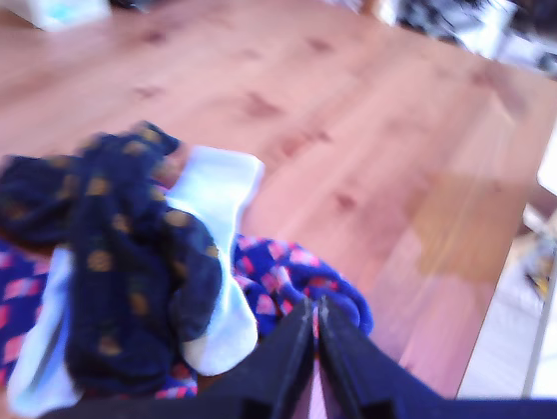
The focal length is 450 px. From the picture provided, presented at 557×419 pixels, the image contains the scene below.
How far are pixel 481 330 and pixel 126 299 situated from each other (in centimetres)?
22.9

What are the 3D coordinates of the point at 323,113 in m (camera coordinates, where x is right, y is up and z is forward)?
(0.047, 0.099, 0.467)

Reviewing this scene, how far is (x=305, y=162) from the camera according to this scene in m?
0.414

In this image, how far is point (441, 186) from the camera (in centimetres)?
39.8

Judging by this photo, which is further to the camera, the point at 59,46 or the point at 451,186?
the point at 59,46

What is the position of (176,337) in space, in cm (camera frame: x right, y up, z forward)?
(-5.6, -7.1, 25.3)

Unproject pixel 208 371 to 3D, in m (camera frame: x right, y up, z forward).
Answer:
(-0.038, -0.089, 0.249)

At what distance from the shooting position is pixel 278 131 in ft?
1.454

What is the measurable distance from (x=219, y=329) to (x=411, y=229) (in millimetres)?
185

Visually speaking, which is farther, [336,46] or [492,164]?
[336,46]

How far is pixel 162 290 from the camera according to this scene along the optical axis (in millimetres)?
255

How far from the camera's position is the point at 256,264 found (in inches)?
12.32

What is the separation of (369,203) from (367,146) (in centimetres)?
7.7

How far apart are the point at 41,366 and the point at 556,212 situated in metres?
0.396

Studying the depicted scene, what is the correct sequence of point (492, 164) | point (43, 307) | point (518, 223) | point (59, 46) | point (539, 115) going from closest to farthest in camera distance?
point (43, 307), point (518, 223), point (492, 164), point (539, 115), point (59, 46)

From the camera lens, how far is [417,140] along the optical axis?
0.442 metres

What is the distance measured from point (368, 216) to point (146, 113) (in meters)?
0.242

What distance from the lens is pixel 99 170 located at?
29.5cm

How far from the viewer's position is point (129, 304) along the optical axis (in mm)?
250

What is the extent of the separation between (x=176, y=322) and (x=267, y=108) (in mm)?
282

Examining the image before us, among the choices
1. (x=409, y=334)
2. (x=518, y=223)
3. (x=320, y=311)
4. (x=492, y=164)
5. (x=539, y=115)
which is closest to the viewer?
(x=320, y=311)

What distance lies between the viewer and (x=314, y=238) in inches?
13.90
